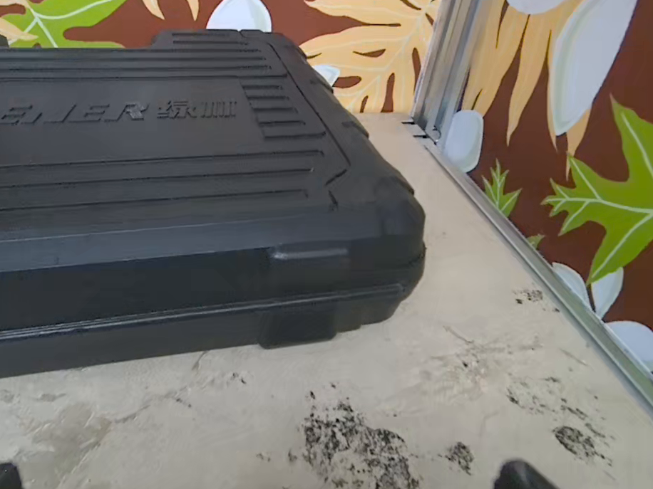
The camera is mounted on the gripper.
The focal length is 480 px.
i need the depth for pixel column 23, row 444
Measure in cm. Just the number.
19.6
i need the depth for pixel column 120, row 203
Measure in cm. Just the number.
20.5
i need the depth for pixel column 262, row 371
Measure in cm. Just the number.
24.9
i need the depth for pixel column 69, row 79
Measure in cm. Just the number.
29.1
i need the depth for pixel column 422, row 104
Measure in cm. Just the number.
55.4
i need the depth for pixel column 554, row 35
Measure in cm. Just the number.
42.1
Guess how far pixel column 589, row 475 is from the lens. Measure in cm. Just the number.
24.5
